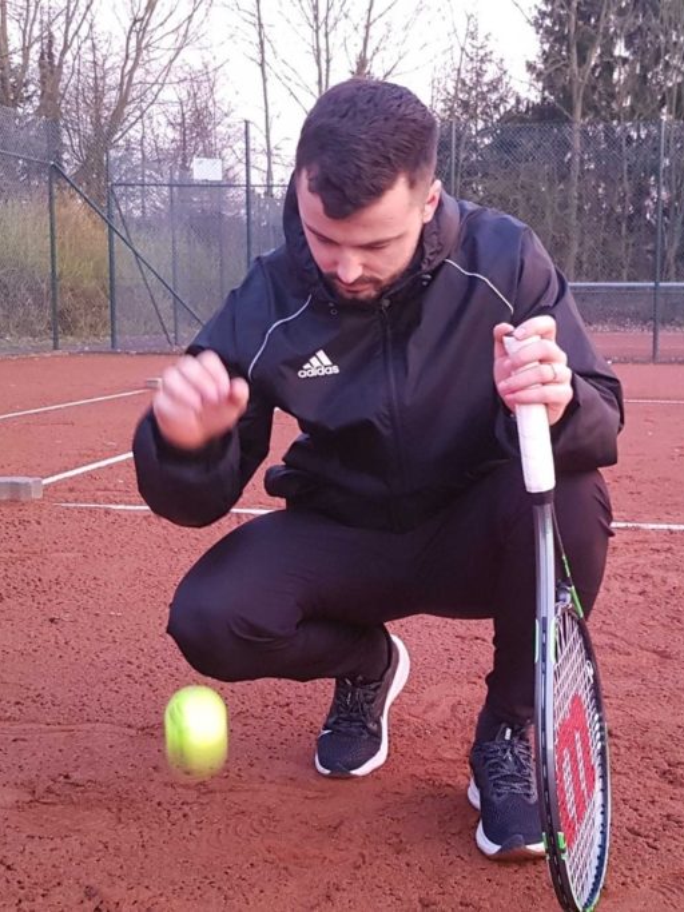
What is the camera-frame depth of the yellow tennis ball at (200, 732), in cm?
257.8
